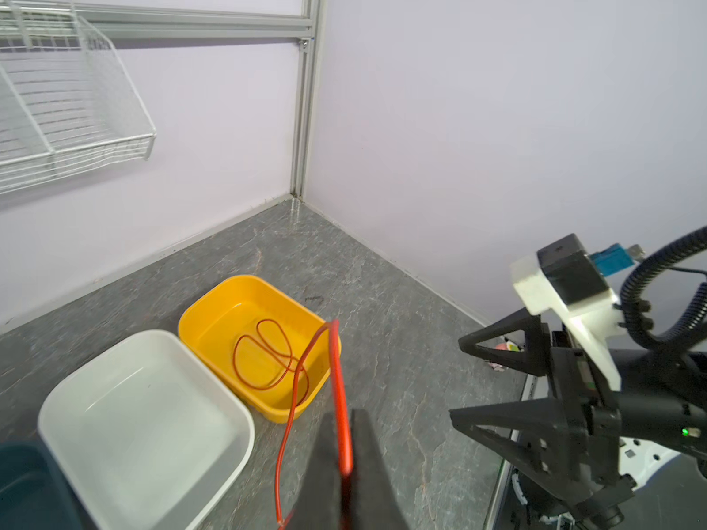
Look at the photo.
Looking at this photo, what's the depth of the spot at pixel (234, 363)? In millimetres, please. -> Roughly 487 mm
How far does the camera sit from the spot at pixel (214, 353)? In millimetres, please. -> Roughly 489 mm
How much farther than the spot at pixel (558, 246) is the spot at pixel (432, 329) from the camera? In millimetres, please. -> Roughly 436 mm
Which is nearest the camera out of the spot at pixel (391, 464) and the spot at pixel (219, 143)? -> The spot at pixel (391, 464)
